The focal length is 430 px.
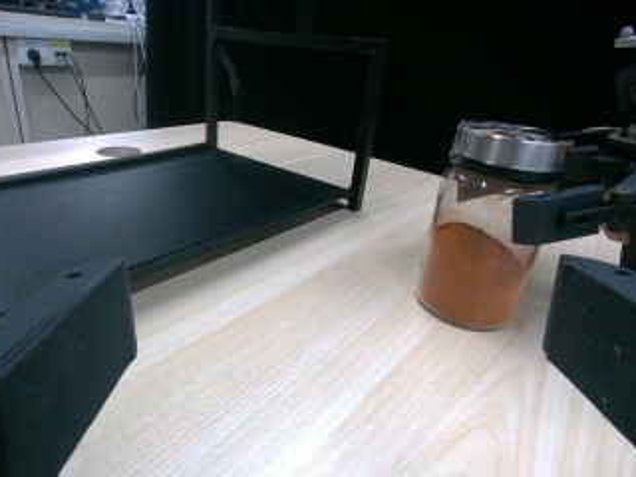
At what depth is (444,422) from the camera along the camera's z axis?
173 mm

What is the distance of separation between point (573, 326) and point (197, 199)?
0.30 meters

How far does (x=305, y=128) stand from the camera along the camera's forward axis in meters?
1.15

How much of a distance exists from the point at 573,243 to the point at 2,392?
0.39m

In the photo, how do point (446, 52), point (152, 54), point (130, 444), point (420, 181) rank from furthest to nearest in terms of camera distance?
point (152, 54) > point (446, 52) > point (420, 181) > point (130, 444)

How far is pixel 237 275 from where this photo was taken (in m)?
0.26

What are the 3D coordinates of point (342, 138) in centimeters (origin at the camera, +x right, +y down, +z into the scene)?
(6.1, -25.2, 108.6)

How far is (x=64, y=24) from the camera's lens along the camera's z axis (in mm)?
1475

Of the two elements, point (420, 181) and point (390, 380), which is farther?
point (420, 181)

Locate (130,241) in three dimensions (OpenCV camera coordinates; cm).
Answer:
(-12.2, 0.2, 27.7)

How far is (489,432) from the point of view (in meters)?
0.17

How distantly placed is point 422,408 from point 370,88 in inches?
9.31

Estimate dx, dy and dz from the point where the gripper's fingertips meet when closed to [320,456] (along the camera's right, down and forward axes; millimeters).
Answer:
(-5, 70, 40)

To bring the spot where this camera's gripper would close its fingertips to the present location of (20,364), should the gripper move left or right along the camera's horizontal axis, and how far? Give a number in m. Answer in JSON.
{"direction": "left", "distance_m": 0.051}

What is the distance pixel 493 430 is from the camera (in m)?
0.17

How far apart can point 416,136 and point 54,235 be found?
2.961 ft

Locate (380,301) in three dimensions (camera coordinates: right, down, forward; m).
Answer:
(0.036, 0.036, 0.251)

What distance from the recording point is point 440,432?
0.17 metres

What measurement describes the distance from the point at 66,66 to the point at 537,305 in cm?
175.1

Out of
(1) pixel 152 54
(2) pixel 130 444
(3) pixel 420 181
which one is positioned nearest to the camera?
(2) pixel 130 444

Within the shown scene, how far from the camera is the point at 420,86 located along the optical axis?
1.01 meters

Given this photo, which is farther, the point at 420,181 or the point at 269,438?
the point at 420,181

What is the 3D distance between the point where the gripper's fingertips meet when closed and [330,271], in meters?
0.16

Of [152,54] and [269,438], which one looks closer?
[269,438]

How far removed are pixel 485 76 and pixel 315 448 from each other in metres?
0.94

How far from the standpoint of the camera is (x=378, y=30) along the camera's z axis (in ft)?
3.43

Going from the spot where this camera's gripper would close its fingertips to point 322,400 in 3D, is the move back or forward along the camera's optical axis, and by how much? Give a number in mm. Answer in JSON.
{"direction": "forward", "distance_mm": 64}
